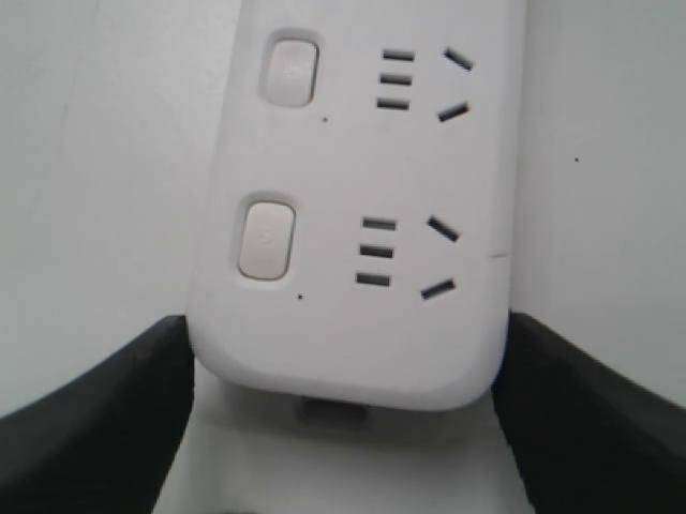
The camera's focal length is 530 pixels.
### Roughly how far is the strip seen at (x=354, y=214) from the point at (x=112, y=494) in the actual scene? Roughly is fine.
7 cm

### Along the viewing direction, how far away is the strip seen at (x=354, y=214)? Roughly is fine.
11 cm

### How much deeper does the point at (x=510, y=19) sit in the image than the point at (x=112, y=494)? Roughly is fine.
4 cm

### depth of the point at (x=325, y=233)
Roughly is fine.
11 cm

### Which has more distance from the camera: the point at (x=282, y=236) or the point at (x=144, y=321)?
the point at (x=144, y=321)

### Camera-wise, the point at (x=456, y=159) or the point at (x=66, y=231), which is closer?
the point at (x=456, y=159)

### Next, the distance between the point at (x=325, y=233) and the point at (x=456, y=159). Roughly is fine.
3 cm

